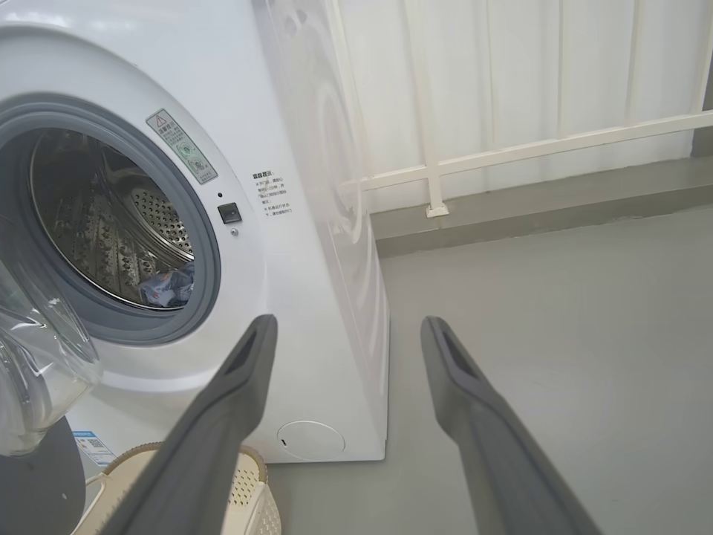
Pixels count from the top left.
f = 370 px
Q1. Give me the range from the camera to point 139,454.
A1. Around 535mm.

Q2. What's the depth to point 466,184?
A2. Around 1267mm.

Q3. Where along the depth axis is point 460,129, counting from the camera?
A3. Around 1120mm.

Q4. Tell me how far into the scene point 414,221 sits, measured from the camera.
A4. Around 1204mm.

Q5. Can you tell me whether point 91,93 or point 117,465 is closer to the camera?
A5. Point 91,93.

